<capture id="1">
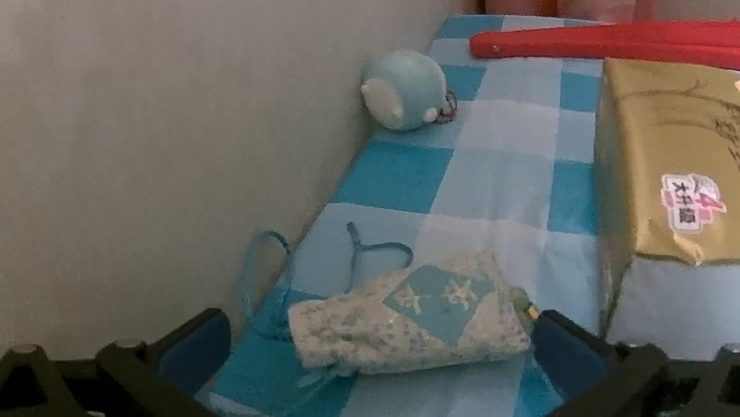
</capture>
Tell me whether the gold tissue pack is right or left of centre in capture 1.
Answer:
right
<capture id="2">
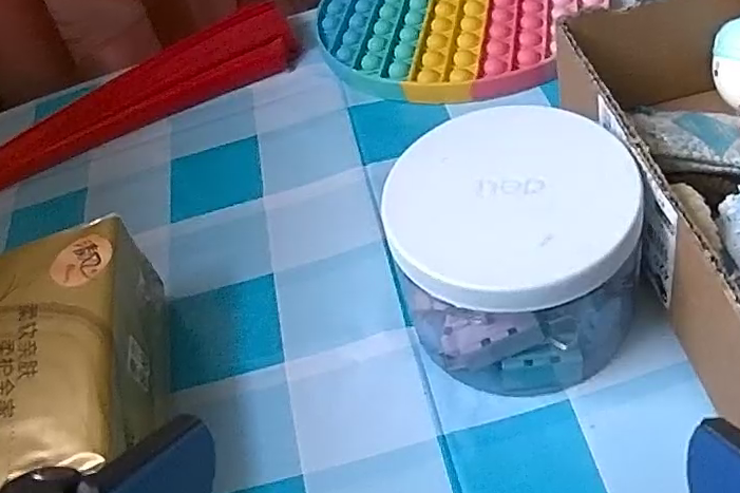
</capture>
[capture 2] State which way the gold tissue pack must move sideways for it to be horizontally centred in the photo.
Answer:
right
